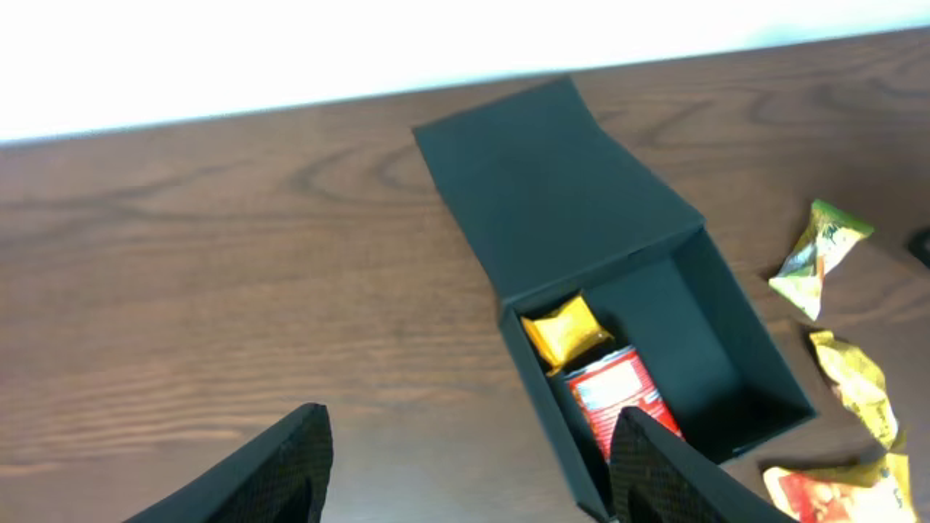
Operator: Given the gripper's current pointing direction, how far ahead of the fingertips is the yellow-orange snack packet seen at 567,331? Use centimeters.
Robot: The yellow-orange snack packet seen at 567,331 is 29.7 cm ahead.
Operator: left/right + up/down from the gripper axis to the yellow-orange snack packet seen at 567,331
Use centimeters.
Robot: In the gripper's frame, pointing the fingers straight at the yellow-orange snack packet seen at 567,331 calls for a shift of 9.3 cm to the right and 18.1 cm down.
